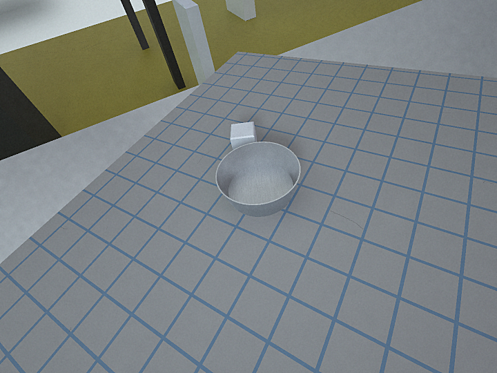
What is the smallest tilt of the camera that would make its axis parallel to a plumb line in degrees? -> 41 degrees
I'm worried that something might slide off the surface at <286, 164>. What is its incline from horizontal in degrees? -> 76 degrees
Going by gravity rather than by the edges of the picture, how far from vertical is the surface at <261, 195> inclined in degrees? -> 90 degrees
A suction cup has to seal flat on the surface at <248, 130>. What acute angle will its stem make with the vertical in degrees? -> 0 degrees
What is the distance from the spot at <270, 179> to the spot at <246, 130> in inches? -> 3 inches
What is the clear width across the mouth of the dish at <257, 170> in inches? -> 3 inches
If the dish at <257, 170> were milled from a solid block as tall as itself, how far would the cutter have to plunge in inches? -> 1 inch
